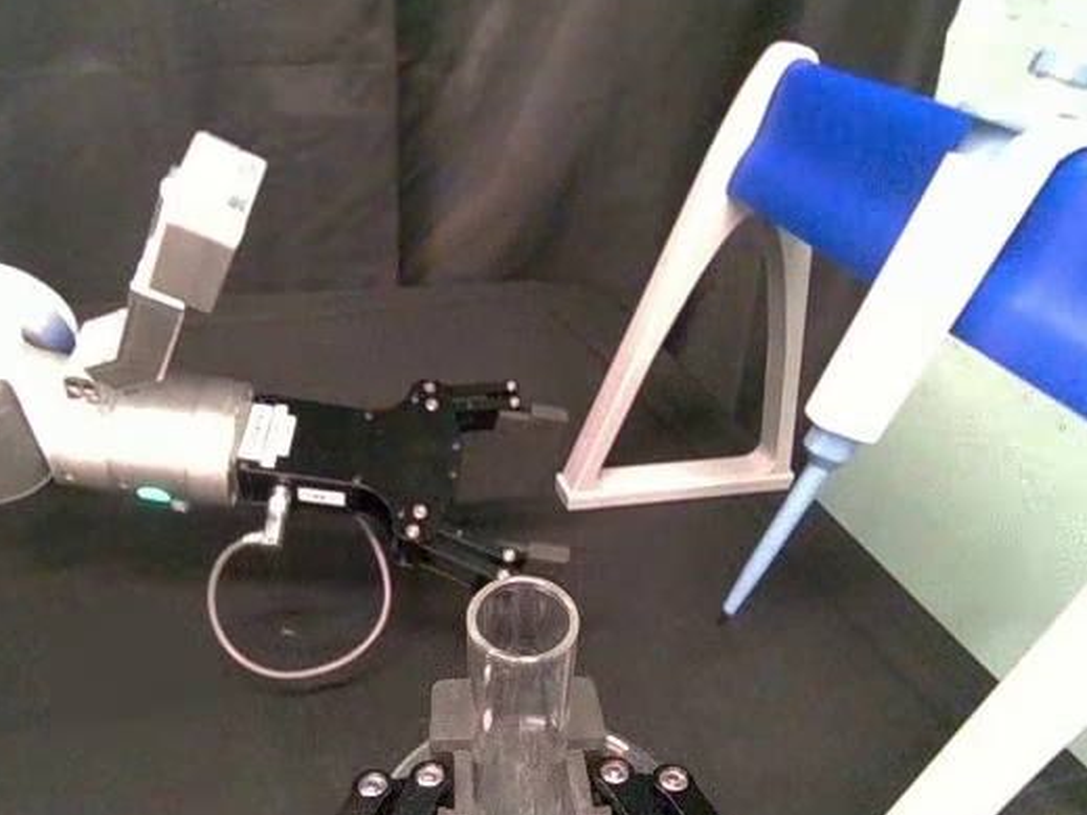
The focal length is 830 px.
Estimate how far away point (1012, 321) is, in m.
0.28
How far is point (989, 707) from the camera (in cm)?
26.3
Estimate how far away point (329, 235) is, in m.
0.76
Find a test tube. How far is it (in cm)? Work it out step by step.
Location: (520, 619)
Endpoints: (476, 724), (564, 724)
Size in the image = 564 − 476 = 88 px
Real size ≈ 1.5 cm
Distance = focal length × real size / size in the image = 830 × 1.5 / 88 = 14.1 cm
